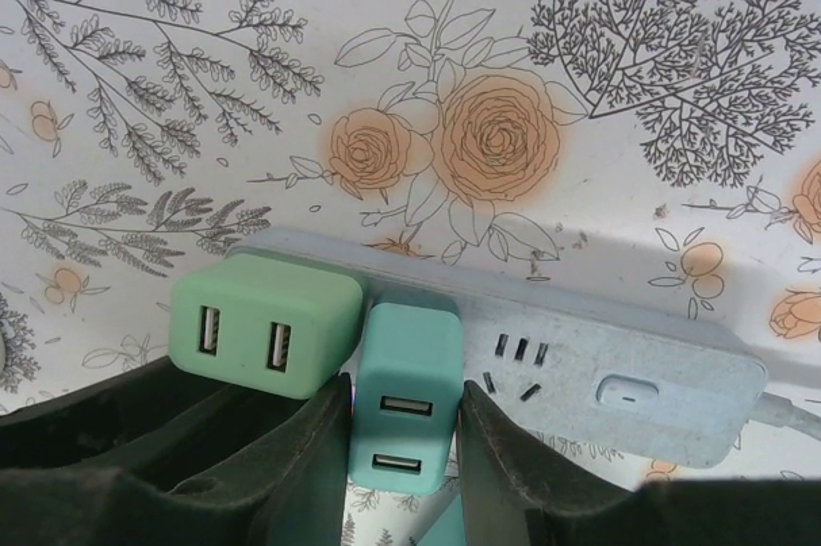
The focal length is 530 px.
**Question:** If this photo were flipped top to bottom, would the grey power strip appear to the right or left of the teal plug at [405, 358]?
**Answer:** right

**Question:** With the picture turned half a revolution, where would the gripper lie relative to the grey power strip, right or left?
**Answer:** right

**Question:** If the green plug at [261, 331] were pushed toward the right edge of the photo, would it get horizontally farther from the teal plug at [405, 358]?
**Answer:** no

